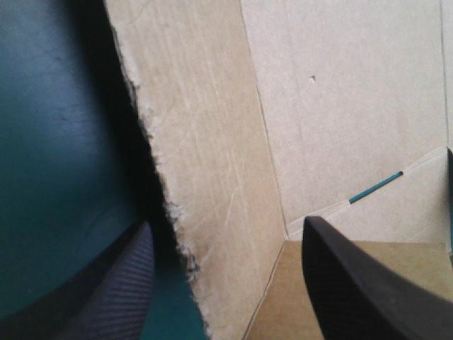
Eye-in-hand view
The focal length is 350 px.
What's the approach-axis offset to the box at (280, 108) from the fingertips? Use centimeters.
9.7 centimeters

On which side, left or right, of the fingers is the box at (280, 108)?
right

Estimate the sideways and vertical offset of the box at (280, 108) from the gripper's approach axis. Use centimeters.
3.2 centimeters to the right, 2.5 centimeters up

